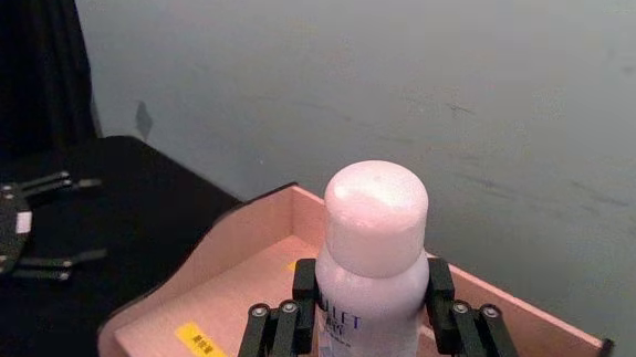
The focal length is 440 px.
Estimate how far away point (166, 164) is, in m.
0.740
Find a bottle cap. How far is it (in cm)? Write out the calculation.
Position in the image: (374, 198)
Opposite edges: (376, 160), (376, 276)
Size in the image = 276 - 160 = 116 px
Physical size: about 3.7 cm
Depth = focal length * physical size / size in the image = 440 * 3.7 / 116 = 14.0 cm
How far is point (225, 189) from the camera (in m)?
0.680
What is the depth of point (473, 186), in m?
0.391
